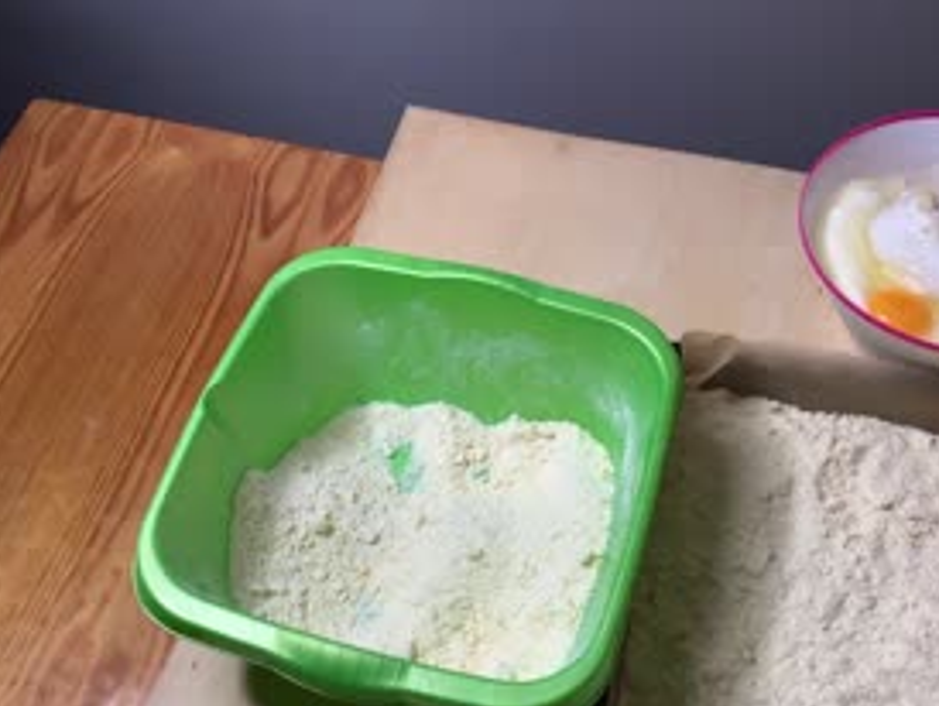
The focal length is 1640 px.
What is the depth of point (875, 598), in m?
0.824
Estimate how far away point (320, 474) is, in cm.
87.4
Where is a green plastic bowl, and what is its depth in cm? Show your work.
Pixel: (409, 364)
Opposite edges: (135, 556), (676, 364)
Size in pixels = √((676 − 135)² + (556 − 364)²) = 574 px
Real size ≈ 30.3 cm
Distance from the camera = focal length × real size / size in pixels = 1640 × 30.3 / 574 = 86.6 cm
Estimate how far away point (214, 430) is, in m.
0.824
